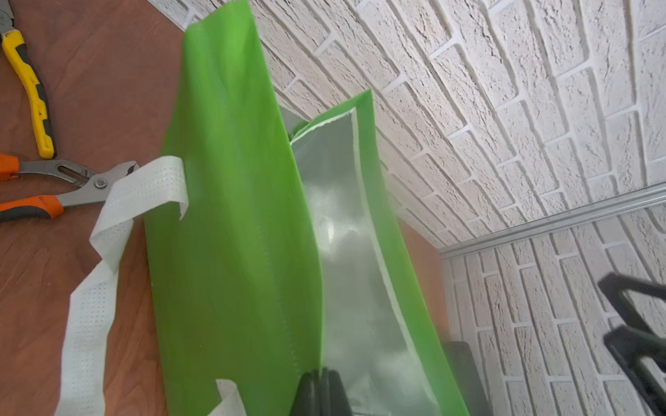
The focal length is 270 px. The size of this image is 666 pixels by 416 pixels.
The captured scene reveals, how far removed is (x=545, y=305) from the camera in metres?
0.73

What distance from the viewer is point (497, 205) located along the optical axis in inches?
30.63

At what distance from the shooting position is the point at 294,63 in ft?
1.71

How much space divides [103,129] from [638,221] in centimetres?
108.6

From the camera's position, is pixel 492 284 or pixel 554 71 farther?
pixel 492 284

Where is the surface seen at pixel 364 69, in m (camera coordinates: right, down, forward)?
(0.055, -0.235, 0.518)

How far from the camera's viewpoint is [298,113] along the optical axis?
23.58 inches

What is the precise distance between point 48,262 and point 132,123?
0.578ft

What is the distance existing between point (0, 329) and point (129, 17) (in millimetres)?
389

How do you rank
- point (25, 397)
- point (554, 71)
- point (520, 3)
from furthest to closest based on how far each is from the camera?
point (554, 71)
point (520, 3)
point (25, 397)

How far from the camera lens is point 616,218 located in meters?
0.73

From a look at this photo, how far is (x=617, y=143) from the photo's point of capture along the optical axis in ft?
1.96

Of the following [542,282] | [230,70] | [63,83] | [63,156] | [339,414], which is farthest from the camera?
[542,282]

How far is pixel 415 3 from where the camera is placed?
435mm

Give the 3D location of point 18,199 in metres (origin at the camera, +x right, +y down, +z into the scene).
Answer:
(-0.284, -0.008, 0.235)

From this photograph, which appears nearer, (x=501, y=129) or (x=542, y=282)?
(x=501, y=129)

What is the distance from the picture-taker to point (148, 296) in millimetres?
280

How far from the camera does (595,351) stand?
0.63m

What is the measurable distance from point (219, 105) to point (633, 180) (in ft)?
3.02

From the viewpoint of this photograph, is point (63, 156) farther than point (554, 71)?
No

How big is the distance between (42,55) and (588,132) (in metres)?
0.87

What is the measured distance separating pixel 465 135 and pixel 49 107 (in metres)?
0.67

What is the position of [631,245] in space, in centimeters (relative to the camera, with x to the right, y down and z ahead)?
(71.5, 8.5, 68.4)
